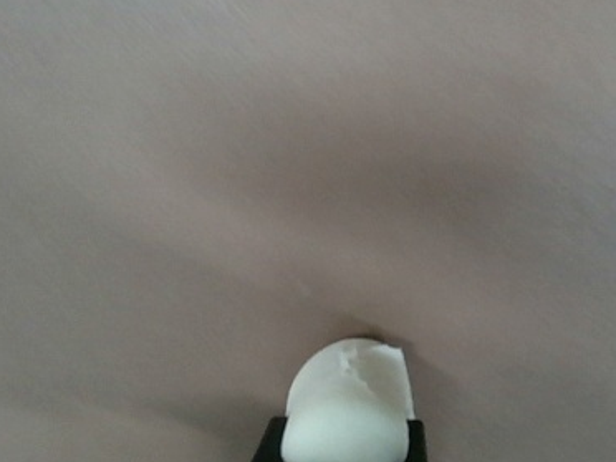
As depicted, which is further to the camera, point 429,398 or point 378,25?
point 429,398

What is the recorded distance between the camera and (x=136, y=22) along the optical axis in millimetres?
141

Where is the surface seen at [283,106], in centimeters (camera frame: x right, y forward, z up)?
(-0.5, 14.3, 2.7)

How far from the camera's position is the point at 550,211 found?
0.470 ft

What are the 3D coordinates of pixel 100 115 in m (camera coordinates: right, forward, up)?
(-0.045, 0.147, 0.025)

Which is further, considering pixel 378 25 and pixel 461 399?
pixel 461 399

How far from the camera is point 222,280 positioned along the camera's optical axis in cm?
15.5

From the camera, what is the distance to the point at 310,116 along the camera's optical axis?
5.62 inches

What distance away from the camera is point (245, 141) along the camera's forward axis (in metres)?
0.145

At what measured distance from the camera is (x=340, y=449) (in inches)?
5.16

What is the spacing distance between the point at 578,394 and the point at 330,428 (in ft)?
0.222

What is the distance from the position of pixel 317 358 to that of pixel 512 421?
2.12 inches

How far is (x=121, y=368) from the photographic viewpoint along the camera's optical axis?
0.535 feet

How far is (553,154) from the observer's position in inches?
5.51

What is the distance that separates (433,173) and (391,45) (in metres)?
0.029

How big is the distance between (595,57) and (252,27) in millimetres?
74

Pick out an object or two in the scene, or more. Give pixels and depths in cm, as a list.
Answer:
- bun [345, 419]: 13.2 cm
